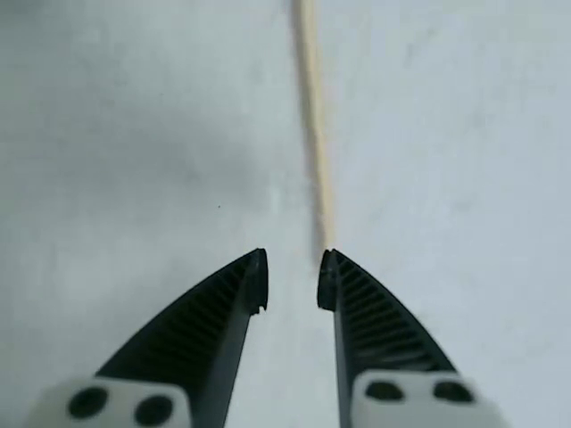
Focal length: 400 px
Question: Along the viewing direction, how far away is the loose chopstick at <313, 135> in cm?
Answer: Roughly 15.9 centimeters from the viewpoint.

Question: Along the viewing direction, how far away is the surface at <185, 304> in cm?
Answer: Roughly 10.5 centimeters from the viewpoint.

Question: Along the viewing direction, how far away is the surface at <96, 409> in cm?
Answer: Roughly 7.2 centimeters from the viewpoint.

